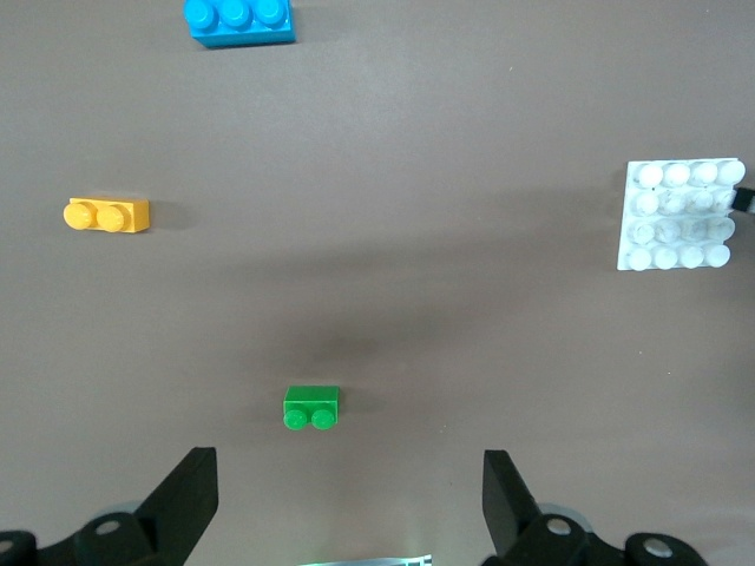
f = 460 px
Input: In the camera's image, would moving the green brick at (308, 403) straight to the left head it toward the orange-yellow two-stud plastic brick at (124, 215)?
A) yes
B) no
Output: A
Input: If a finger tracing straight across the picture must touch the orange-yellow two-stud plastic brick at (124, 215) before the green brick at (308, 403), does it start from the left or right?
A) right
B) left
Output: B
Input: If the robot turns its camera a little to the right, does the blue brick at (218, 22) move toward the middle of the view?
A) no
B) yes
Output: A
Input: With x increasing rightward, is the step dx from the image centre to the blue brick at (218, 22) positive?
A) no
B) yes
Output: A
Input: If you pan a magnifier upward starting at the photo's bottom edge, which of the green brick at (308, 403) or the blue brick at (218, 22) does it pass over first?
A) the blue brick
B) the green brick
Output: B
